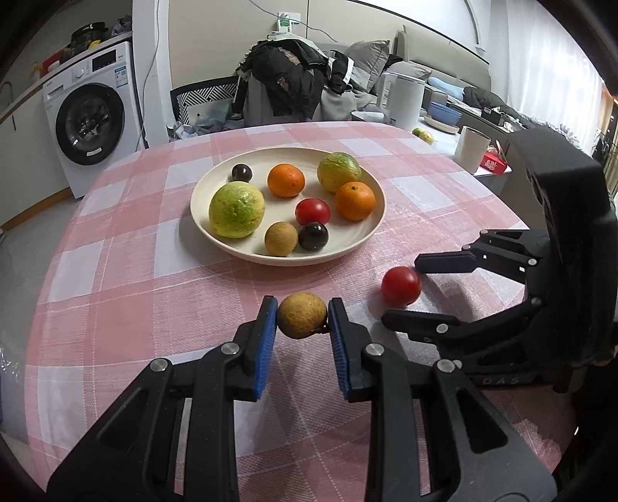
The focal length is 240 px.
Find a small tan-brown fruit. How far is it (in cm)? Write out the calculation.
Pixel: (302, 315)
Edges: (297, 292), (306, 337)
Size in the image = sqrt((306 - 297)**2 + (337 - 292)**2) = 46 px
Physical size ~ 2.3 cm
Distance = focal length * physical size / size in the image = 240 * 2.3 / 46 = 12.0 cm
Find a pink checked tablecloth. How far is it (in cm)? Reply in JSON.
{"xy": [128, 278], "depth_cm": 17.1}
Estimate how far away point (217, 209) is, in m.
0.179
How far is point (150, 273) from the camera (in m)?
0.178
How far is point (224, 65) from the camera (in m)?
1.311
